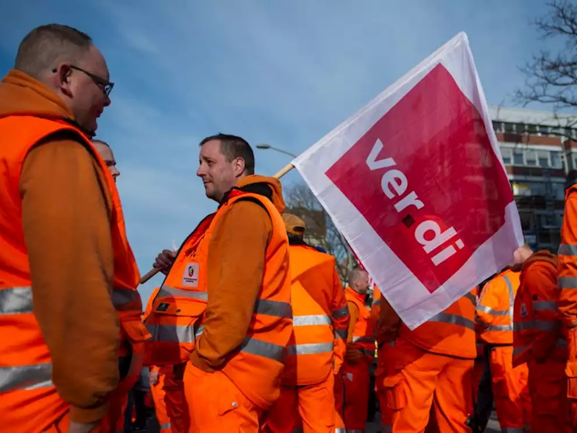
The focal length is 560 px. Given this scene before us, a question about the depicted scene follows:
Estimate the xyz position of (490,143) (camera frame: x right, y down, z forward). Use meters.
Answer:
(1.44, -0.52, 3.94)

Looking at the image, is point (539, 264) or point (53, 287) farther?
point (539, 264)

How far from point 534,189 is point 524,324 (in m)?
52.1

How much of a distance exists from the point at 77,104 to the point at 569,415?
351 centimetres

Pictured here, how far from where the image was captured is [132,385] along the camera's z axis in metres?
2.09

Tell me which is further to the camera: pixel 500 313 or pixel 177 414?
pixel 500 313

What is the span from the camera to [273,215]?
314 cm

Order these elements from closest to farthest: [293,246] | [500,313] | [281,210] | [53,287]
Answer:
[53,287] < [281,210] < [293,246] < [500,313]

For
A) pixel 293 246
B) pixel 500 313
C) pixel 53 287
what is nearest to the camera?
pixel 53 287

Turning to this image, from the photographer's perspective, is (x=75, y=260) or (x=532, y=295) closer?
(x=75, y=260)

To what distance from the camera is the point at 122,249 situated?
6.56ft

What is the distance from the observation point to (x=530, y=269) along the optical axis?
5.08 m

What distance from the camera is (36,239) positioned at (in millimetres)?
1662

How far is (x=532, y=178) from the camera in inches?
2091

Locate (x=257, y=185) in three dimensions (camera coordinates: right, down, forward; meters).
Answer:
(-0.19, -0.20, 3.47)

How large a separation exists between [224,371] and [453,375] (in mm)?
2359

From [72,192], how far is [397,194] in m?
2.63

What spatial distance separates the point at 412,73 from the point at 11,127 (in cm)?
292

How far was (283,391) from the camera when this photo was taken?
4.19 m

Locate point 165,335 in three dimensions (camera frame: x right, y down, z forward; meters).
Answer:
(-0.73, 0.71, 3.33)

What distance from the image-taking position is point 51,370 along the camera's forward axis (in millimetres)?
1688

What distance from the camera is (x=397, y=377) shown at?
446cm

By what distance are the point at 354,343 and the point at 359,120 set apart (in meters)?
4.70
